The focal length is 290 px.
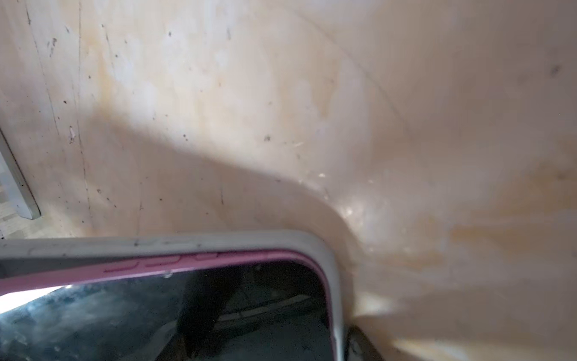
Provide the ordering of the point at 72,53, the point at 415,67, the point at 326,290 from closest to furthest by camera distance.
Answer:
the point at 415,67
the point at 326,290
the point at 72,53

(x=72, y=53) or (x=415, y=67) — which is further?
(x=72, y=53)

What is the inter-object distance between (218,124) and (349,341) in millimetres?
77

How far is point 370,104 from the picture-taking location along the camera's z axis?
6.8 centimetres

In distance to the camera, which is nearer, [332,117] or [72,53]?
[332,117]

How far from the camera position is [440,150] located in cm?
6.4

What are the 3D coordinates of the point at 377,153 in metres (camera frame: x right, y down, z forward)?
(0.021, -0.006, 0.071)

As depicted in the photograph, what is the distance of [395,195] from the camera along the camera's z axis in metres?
0.072

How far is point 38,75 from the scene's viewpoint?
159mm

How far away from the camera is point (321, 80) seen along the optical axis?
7.1 centimetres

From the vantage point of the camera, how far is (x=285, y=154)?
3.34 inches

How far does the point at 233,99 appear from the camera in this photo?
0.287ft

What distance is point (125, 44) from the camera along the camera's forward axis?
0.345ft

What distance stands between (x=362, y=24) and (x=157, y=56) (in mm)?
72

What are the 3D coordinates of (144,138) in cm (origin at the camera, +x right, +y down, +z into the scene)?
(-6.3, -1.7, 12.1)

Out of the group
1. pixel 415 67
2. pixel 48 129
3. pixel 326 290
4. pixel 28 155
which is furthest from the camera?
pixel 28 155

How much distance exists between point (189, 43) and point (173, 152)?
0.136 ft

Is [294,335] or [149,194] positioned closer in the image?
[294,335]

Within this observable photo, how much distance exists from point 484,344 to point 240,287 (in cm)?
6.3

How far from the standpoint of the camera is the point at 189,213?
123 millimetres

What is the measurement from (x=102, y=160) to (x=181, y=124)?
0.260 ft

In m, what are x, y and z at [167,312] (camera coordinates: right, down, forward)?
(-0.039, 0.039, 0.088)
